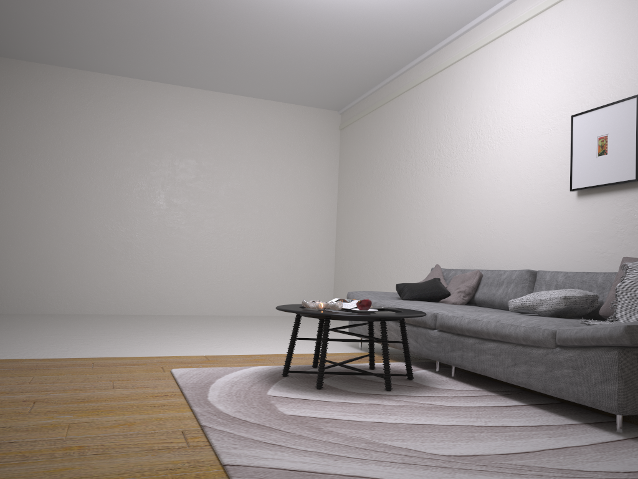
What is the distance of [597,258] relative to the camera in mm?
3942

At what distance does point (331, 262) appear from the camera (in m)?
8.56

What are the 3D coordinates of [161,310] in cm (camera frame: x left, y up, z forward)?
(246, -97, 758)

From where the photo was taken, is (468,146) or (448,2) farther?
(468,146)

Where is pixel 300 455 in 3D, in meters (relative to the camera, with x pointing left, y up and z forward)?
(0.14, -0.77, 1.97)

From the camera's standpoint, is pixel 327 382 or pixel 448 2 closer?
pixel 327 382

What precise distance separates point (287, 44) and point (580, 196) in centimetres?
369

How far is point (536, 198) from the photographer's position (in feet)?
14.9

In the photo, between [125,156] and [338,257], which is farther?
[338,257]

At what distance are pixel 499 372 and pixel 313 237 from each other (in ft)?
18.3

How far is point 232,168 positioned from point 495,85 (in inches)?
165

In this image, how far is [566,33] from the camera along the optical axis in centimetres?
435

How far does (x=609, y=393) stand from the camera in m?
2.41

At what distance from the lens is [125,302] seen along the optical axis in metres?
7.41

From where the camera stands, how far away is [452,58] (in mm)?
5794

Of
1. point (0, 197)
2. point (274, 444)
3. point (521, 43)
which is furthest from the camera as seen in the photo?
point (0, 197)

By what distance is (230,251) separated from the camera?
797 centimetres

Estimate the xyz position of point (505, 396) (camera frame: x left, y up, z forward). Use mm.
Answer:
(-928, -880, 3112)

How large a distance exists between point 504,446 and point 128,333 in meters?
4.24

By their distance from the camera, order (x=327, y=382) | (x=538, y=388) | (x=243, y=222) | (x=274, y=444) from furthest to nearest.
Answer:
1. (x=243, y=222)
2. (x=327, y=382)
3. (x=538, y=388)
4. (x=274, y=444)

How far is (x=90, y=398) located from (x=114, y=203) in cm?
517

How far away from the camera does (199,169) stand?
7848 millimetres

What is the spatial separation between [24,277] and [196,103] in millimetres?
3231
